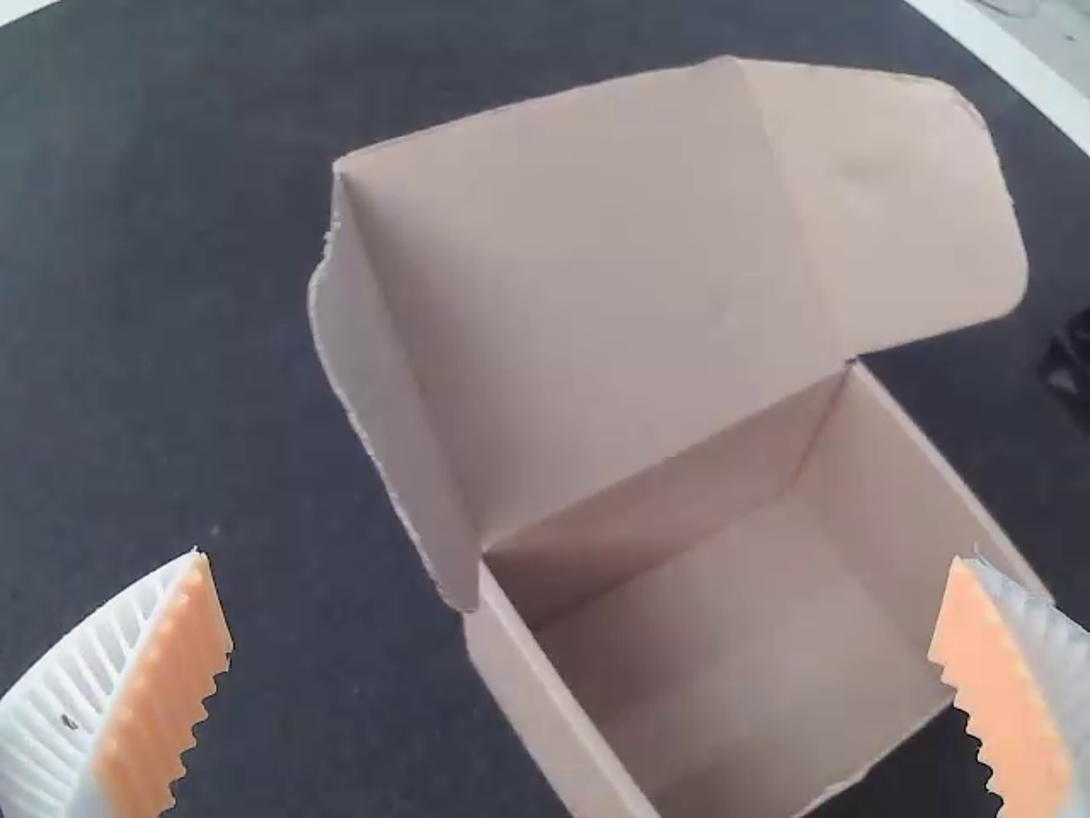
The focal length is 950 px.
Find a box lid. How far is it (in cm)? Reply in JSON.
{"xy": [569, 282], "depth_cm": 29.7}
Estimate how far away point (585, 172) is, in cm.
29.6
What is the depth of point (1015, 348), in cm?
50.0
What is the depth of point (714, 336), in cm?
32.4
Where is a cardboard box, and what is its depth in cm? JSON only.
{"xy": [600, 302], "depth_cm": 30.3}
